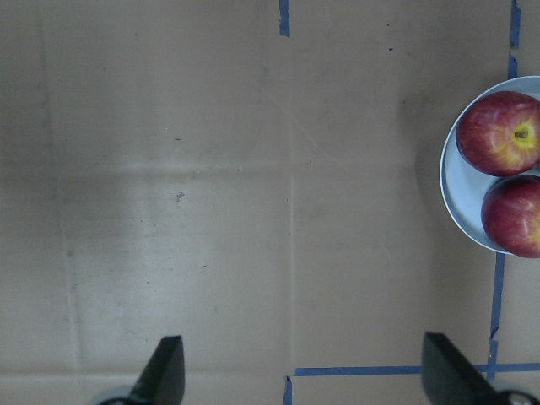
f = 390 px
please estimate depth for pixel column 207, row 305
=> 17.3 inches
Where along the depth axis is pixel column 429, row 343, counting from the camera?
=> 5.4 inches
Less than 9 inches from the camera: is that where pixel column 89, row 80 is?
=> No
